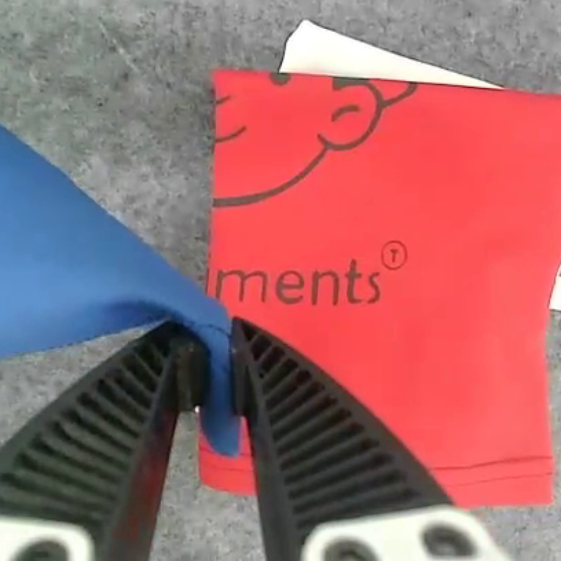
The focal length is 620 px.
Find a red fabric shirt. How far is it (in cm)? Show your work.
Location: (391, 216)
Opposite edges: (207, 275), (547, 304)
Span in the image = √((547 - 207)² + (304 - 275)²) = 341 px
True span ≈ 13.6 cm
Depth = focal length · true span / span in the image = 620 · 13.6 / 341 = 24.7 cm
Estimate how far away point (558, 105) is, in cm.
23.9
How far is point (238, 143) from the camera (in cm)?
23.0
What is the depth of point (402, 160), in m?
0.242
